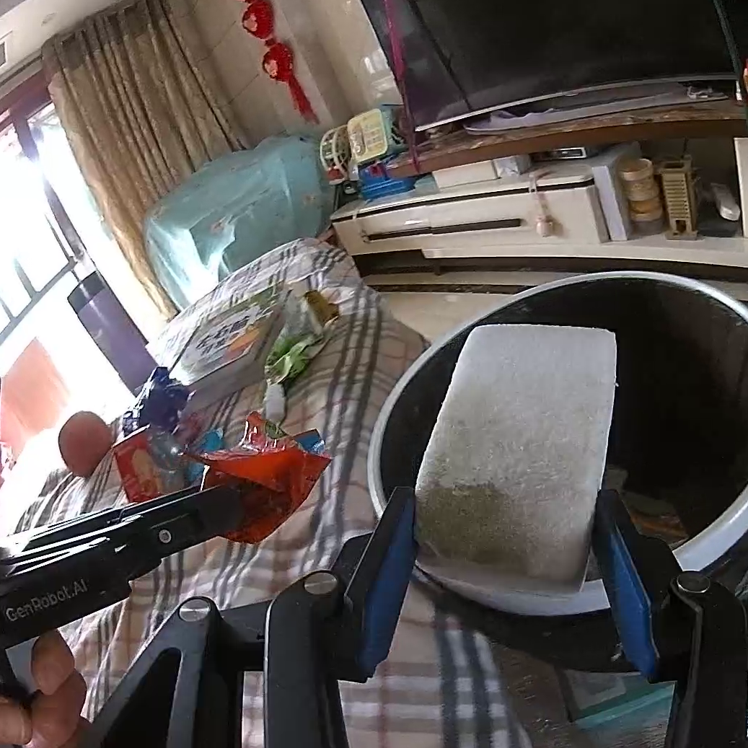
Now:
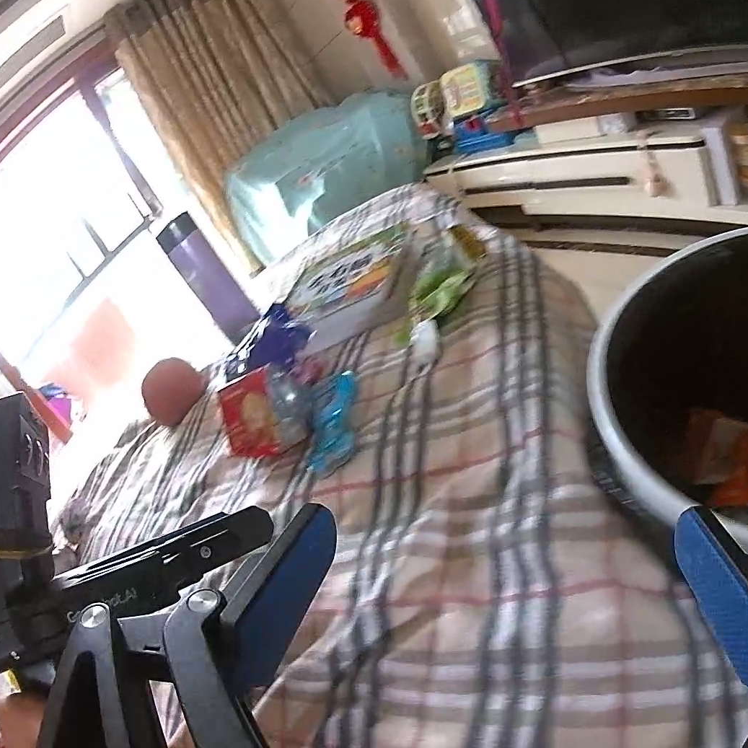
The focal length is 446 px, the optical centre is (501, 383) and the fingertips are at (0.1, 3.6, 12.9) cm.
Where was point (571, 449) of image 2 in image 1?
[363, 499]
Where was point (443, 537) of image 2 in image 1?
[270, 572]
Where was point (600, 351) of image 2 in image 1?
[386, 413]
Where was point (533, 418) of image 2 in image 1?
[337, 472]
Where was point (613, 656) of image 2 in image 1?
[377, 672]
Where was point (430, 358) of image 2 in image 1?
[278, 418]
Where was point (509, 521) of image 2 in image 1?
[312, 559]
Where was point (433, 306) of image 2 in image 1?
[280, 371]
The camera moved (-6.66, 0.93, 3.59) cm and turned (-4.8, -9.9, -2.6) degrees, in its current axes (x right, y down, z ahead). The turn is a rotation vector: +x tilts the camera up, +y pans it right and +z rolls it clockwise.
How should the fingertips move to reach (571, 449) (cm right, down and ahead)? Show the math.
In image 1: (363, 499)
Lens distortion: too large to triangulate
Depth by eye ≈ 19.6 cm
Right of the camera = (x − centre x) × depth / focal length = (571 − 501) × 19.6 / 446 = 3.1 cm
Down from the camera = (y − centre y) × depth / focal length = (449 − 383) × 19.6 / 446 = 2.9 cm
From the fingertips = (right, down, depth) − fingertips = (3.1, 2.9, 19.6) − (0.1, 3.6, 12.9) = (3.0, -0.7, 6.7) cm
Between the fingers? no
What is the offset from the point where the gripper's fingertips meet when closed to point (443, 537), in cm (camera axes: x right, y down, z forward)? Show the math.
In image 1: (270, 572)
Lens distortion: too large to triangulate
Depth by eye ≈ 19.6 cm
Right of the camera ≈ -2.7 cm
Down from the camera ≈ 7.1 cm
From the fingertips = (right, down, depth) − fingertips = (-2.7, 7.1, 19.6) − (0.1, 3.6, 12.9) = (-2.8, 3.5, 6.7) cm
Between the fingers? no
